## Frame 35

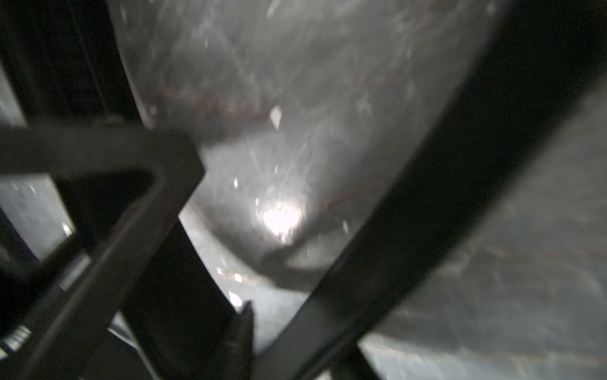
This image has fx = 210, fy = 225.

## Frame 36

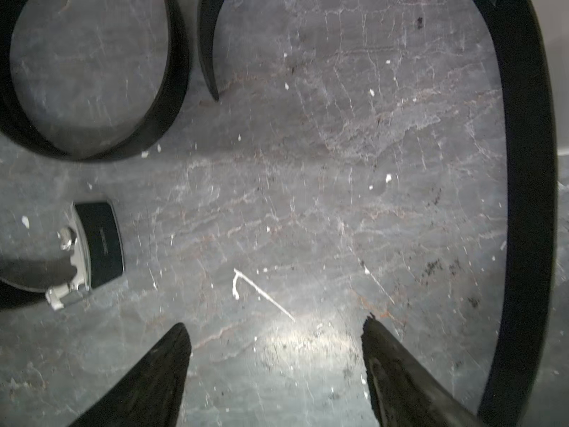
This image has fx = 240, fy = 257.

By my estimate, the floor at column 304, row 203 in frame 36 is 8.2 inches from the camera.
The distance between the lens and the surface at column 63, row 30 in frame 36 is 7.9 inches.
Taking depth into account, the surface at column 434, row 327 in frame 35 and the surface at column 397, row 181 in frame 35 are 2.2 inches apart.
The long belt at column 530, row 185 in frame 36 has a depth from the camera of 7.7 inches.
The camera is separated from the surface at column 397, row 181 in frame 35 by 2.6 inches.
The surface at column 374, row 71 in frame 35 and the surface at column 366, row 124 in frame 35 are 0.5 inches apart.
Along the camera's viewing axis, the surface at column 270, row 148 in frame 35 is 3.1 inches out.
